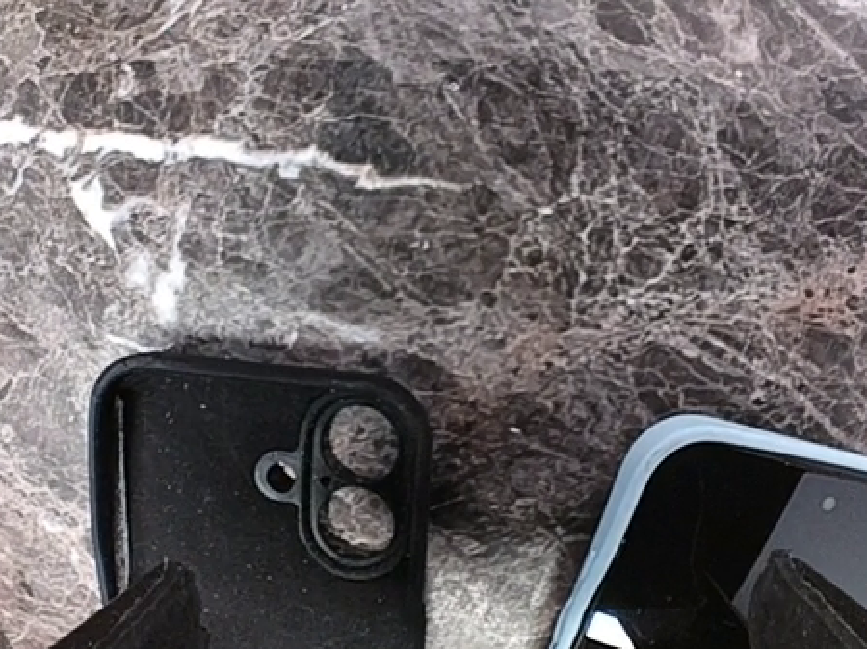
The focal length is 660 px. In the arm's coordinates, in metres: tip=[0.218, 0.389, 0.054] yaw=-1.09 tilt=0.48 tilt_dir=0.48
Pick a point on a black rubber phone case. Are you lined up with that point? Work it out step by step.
Black rubber phone case: at (316, 621)
Spot straight below the gripper: (480, 525)
Gap right in the picture ≈ -0.037 m
Gap up in the picture ≈ -0.025 m
Picture right, in the arm's axes = (cos(yaw), sin(yaw)) = (cos(-1.09), sin(-1.09)) = (0.462, -0.887)
Picture up, in the arm's axes = (-sin(yaw), cos(yaw)) = (0.887, 0.462)
Move = gap right * picture right + gap up * picture up = -0.037 * (0.462, -0.887) + (-0.025) * (0.887, 0.462) = (-0.039, 0.021) m
Goal = tip + move = (0.218, 0.389) + (-0.039, 0.021) = (0.179, 0.410) m
Distance to move = sqrt((-0.039)^2 + 0.021^2) = 0.044 m
Lined up (within 0.02 m)? 0.044 >= 0.02, so no
